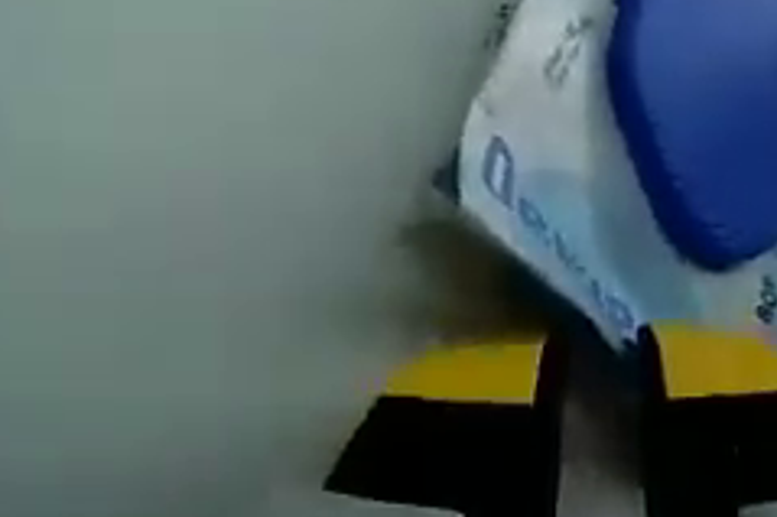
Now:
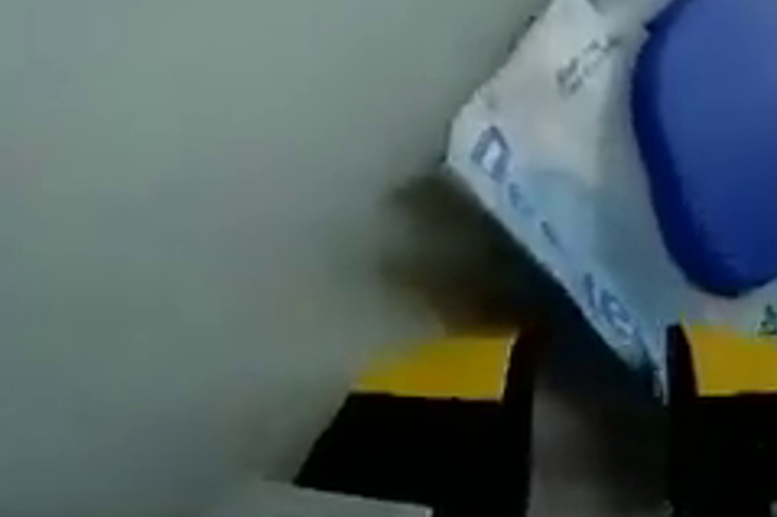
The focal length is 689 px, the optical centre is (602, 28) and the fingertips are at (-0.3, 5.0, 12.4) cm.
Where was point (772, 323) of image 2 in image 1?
[770, 294]
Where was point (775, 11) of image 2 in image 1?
out of view
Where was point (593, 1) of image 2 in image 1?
out of view
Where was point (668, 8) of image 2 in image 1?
out of view
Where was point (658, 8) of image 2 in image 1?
out of view
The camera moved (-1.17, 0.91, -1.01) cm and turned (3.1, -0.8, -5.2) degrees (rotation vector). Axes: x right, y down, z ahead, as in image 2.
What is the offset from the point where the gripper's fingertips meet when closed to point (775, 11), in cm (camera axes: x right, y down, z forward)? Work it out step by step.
Same point in image 1: out of view, so can't triangulate
Depth ≈ 19.5 cm
Right of the camera = (x − centre x) × depth / focal length = (775 − 602) × 19.5 / 689 = 4.9 cm
Down from the camera = (y − centre y) × depth / focal length = (11 − 28) × 19.5 / 689 = -0.5 cm
Offset = (right, down, depth) − fingertips = (4.9, -0.5, 19.5) − (-0.3, 5.0, 12.4) = (5.2, -5.5, 7.1) cm
Would the fingertips close on that exact spot? no
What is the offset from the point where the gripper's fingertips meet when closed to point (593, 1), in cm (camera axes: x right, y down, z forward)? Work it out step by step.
Same point in image 1: out of view, so can't triangulate
Depth ≈ 16.6 cm
Right of the camera = (x − centre x) × depth / focal length = (593 − 602) × 16.6 / 689 = -0.2 cm
Down from the camera = (y − centre y) × depth / focal length = (1 − 28) × 16.6 / 689 = -0.7 cm
Offset = (right, down, depth) − fingertips = (-0.2, -0.7, 16.6) − (-0.3, 5.0, 12.4) = (0.1, -5.7, 4.2) cm
Would the fingertips close on that exact spot? no
